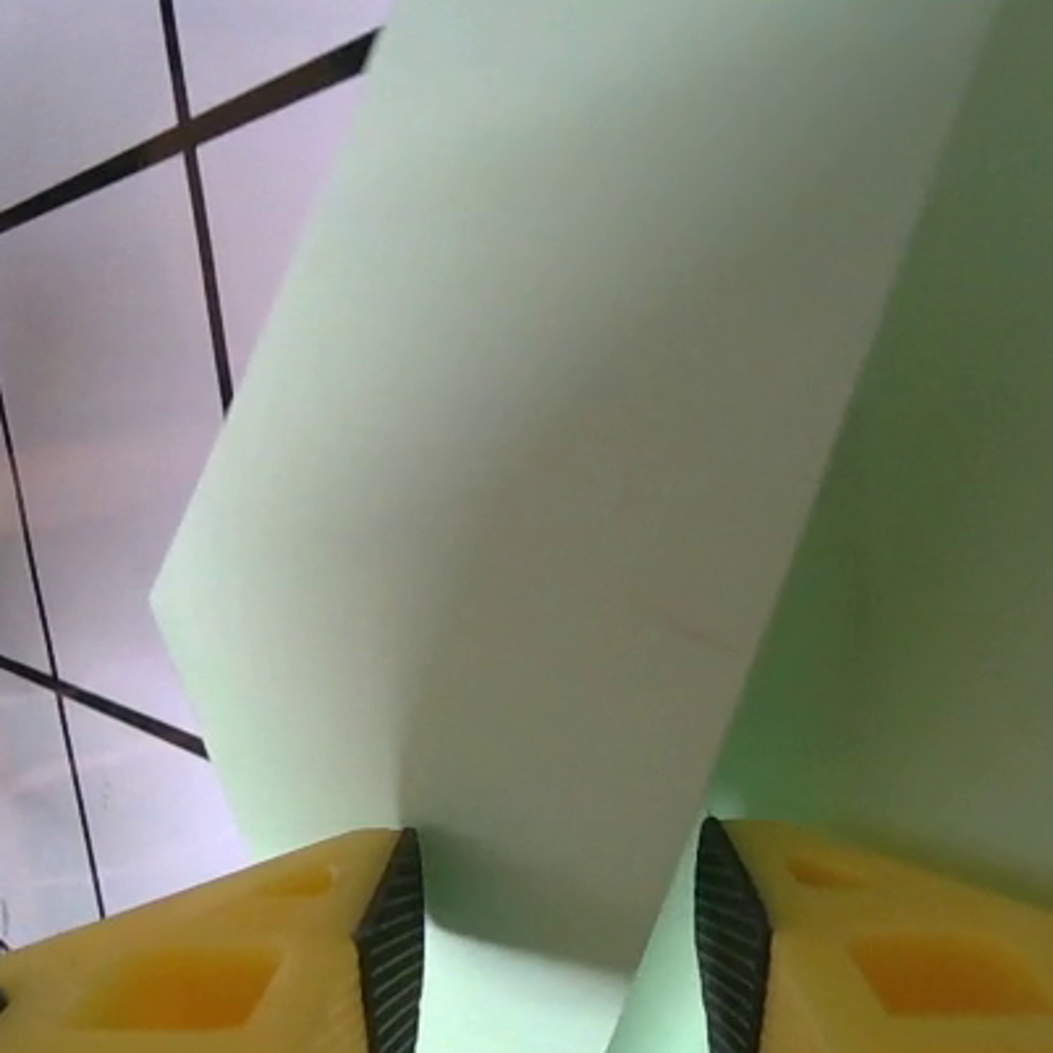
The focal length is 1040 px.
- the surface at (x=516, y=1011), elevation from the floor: 1.7cm
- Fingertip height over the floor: 1.8cm
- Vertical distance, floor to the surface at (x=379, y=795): 1.7cm
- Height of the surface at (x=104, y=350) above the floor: 0.0cm
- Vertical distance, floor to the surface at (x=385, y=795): 1.7cm
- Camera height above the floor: 7.7cm
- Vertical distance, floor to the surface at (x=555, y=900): 1.5cm
